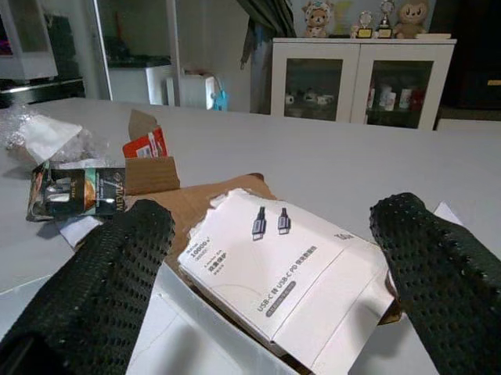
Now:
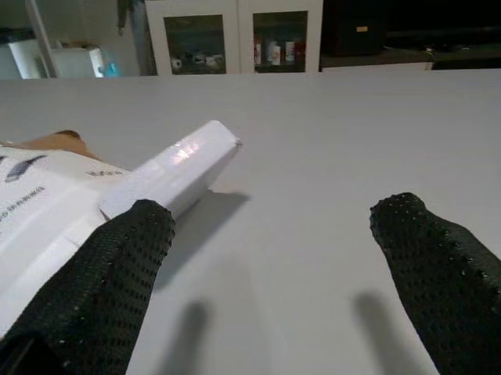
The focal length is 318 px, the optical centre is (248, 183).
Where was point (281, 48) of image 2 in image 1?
[396, 94]
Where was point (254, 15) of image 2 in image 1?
[375, 61]
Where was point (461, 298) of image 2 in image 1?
on the gripper
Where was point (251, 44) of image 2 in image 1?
[367, 89]
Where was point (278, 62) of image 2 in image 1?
[391, 108]
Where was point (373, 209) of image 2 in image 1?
on the gripper
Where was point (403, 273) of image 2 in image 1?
on the gripper
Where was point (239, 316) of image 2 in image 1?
out of view
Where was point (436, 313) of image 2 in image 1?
on the gripper
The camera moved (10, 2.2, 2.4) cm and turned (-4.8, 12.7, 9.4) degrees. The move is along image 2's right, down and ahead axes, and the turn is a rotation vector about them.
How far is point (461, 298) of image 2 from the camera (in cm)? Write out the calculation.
Match in image 1: it moves with the camera, so can't triangulate
Depth by eye ≈ 6.4 cm
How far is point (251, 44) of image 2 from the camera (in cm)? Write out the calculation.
Match in image 1: (367, 89)
Lens distortion: small
Corrected for the turn = (367, 89) rotated by (4.8, -12.7, -9.4) degrees = (276, 53)
Parallax in x = 276 - 251 = 25 px
Pixels from centre = 276 - 248 = 28 px
Depth = (focal length × move right - pixels from centre × move ahead) / parallax = (318 × 10 - 28 × 2.4) / 25 = (3180 - 67.2) / 25 = 3112.8 / 25 = 124.5 cm
